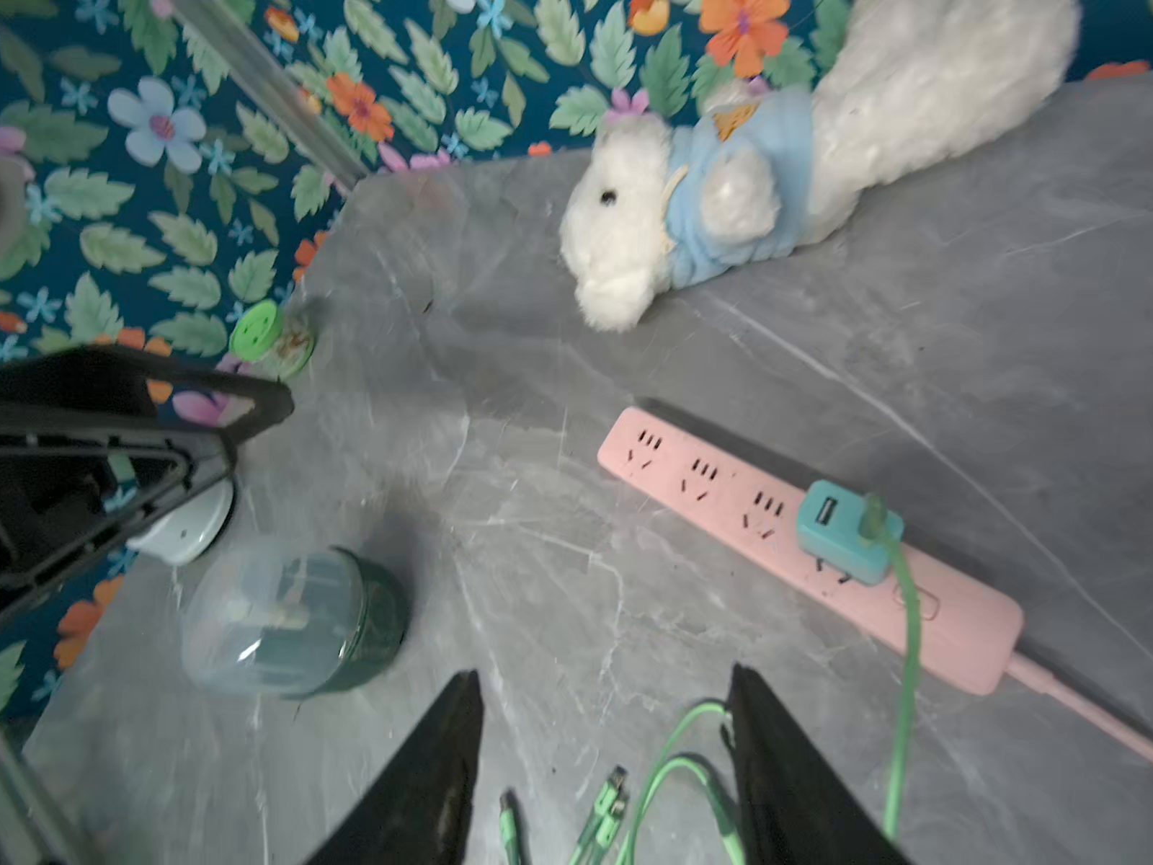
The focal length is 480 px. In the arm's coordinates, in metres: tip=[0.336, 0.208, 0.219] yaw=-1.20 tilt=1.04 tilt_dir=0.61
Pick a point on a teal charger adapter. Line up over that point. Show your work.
Teal charger adapter: at (834, 542)
Where the gripper would land: (742, 718)
Gap right in the picture ≈ 0.058 m
Gap up in the picture ≈ 0.060 m
Picture right, in the arm's axes = (cos(yaw), sin(yaw)) = (cos(-1.20), sin(-1.20)) = (0.362, -0.932)
Picture up, in the arm's axes = (-sin(yaw), cos(yaw)) = (0.932, 0.362)
Move = gap right · picture right + gap up · picture up = 0.058 · (0.362, -0.932) + 0.060 · (0.932, 0.362) = (0.077, -0.032) m
Target = tip + move = (0.336, 0.208) + (0.077, -0.032) = (0.413, 0.176) m
Distance to move = √(0.077² + (-0.032)²) = 0.083 m
Lined up to begin with (within 0.02 m)? 0.083 ≥ 0.02, so no
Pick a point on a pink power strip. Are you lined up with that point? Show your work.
Pink power strip: at (738, 502)
Where the gripper would land: (742, 718)
Gap right in the picture ≈ 0.016 m
Gap up in the picture ≈ 0.100 m
Picture right, in the arm's axes = (cos(yaw), sin(yaw)) = (cos(-1.20), sin(-1.20)) = (0.362, -0.932)
Picture up, in the arm's axes = (-sin(yaw), cos(yaw)) = (0.932, 0.362)
Move = gap right · picture right + gap up · picture up = 0.016 · (0.362, -0.932) + 0.100 · (0.932, 0.362) = (0.099, 0.021) m
Target = tip + move = (0.336, 0.208) + (0.099, 0.021) = (0.435, 0.229) m
Distance to move = √(0.099² + 0.021²) = 0.101 m
Lined up (within 0.02 m)? 0.101 ≥ 0.02, so no
